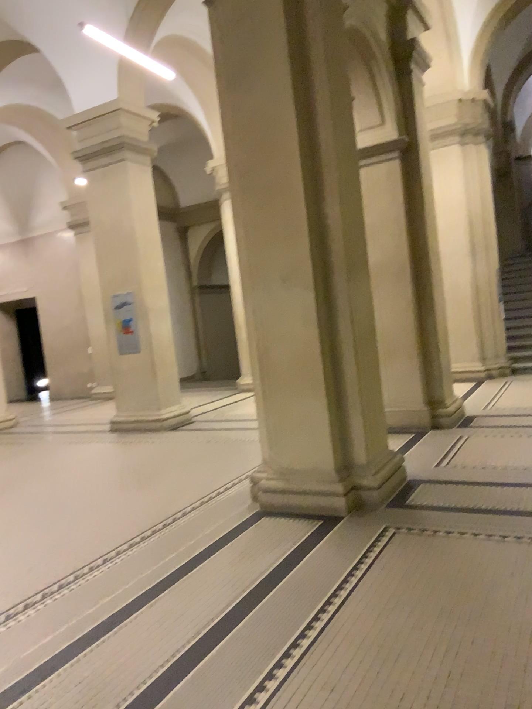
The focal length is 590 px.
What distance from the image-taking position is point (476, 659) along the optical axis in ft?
7.77

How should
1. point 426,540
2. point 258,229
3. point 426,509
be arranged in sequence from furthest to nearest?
1. point 258,229
2. point 426,509
3. point 426,540

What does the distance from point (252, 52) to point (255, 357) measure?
222cm

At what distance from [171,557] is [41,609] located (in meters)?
0.84

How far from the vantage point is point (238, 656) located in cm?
256

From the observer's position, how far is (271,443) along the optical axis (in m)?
4.55

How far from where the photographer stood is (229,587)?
325 cm

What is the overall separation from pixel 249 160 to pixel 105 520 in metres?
2.98

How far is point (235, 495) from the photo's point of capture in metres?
4.96

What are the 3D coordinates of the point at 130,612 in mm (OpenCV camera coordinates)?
(-705, 1391, 3096)

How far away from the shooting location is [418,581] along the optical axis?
3055 millimetres

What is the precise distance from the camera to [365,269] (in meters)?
4.63

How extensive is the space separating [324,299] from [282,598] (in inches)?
82.7

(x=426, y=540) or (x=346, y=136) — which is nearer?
(x=426, y=540)

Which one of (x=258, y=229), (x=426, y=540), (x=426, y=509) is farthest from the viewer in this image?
(x=258, y=229)

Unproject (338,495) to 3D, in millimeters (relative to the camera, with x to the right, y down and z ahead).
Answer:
(529, 1077, 4266)

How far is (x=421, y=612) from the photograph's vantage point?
275 centimetres

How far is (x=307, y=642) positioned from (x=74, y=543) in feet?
7.38

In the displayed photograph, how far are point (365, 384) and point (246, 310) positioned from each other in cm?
107

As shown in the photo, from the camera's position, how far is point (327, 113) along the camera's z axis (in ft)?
14.2

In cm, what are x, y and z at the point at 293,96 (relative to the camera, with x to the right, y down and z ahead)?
(21, -179, 423)

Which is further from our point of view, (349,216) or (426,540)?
(349,216)
